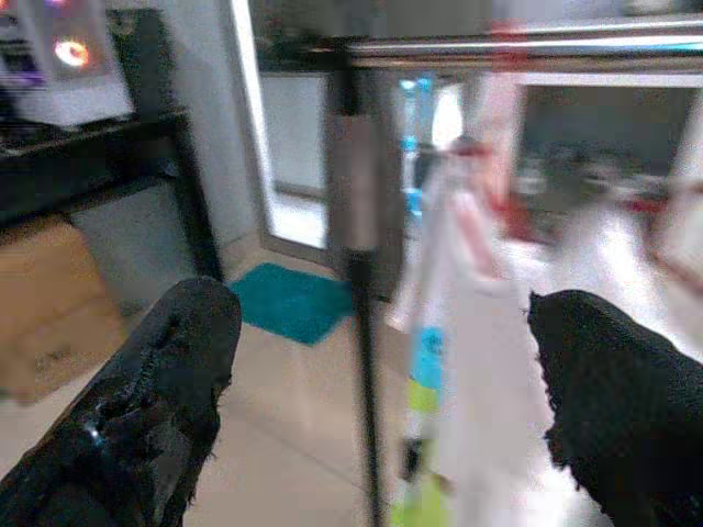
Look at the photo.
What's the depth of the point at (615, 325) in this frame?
0.079 m
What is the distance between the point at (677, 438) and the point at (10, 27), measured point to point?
1.345 m
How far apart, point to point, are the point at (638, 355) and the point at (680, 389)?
0.008 m
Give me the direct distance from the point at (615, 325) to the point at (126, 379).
0.081 m
